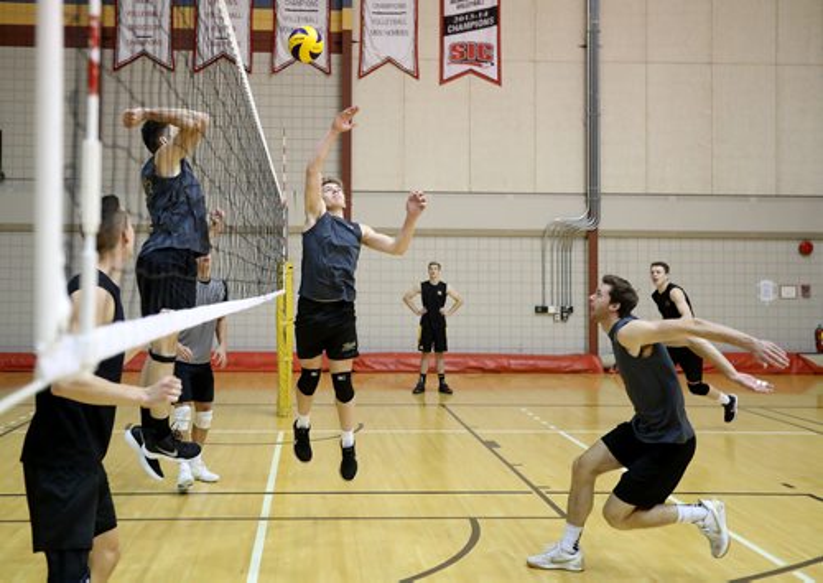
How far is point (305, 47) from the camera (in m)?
6.02
